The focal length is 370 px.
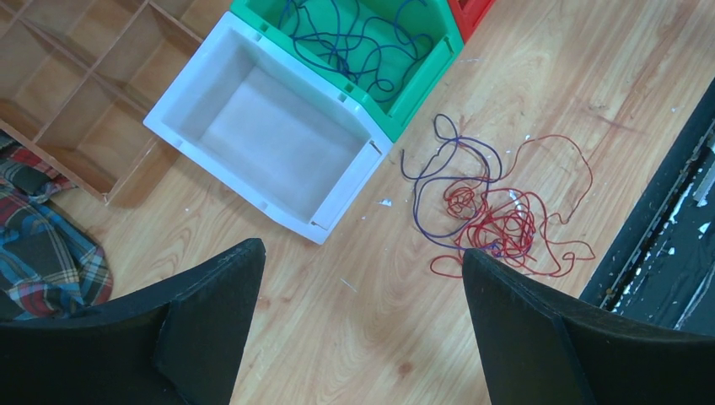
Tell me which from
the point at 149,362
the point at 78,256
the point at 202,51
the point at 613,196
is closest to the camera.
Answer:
the point at 149,362

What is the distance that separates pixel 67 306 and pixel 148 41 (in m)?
0.272

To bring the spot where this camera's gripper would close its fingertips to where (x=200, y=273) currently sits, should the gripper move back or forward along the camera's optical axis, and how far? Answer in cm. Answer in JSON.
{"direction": "back", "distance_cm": 4.5}

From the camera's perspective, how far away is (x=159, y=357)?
0.075 meters

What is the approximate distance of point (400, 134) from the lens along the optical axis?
1.156ft

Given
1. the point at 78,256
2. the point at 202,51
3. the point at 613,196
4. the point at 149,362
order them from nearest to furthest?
the point at 149,362 → the point at 202,51 → the point at 78,256 → the point at 613,196

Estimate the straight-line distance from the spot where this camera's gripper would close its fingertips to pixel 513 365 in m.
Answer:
0.070

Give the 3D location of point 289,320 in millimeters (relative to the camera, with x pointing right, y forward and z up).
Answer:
(-77, 376, -118)

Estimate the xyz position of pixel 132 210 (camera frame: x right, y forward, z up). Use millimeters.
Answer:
(-241, 376, -4)

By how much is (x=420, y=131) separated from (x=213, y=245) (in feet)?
0.809

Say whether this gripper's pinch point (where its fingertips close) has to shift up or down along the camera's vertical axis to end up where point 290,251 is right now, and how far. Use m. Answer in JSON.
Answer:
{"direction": "down", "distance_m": 0.029}

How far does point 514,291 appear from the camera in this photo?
0.098 metres

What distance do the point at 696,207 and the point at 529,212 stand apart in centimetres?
18.5

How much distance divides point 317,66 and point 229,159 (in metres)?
0.151

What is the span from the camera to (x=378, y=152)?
347mm

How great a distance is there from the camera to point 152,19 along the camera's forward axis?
1.145ft

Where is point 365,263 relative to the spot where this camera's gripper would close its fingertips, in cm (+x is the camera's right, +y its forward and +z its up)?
(0.2, 23.0, -4.1)

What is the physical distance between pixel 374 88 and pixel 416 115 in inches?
2.04

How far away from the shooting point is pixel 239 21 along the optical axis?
305 millimetres

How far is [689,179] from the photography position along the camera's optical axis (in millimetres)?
391

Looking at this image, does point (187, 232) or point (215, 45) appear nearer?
point (215, 45)

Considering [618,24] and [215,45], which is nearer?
[215,45]

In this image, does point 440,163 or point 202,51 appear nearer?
point 202,51

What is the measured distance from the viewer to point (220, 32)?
0.305m

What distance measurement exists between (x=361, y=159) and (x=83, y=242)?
0.291 metres

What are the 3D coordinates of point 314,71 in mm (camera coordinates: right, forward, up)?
(-41, 301, 112)

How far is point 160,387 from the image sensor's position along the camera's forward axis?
0.077 m
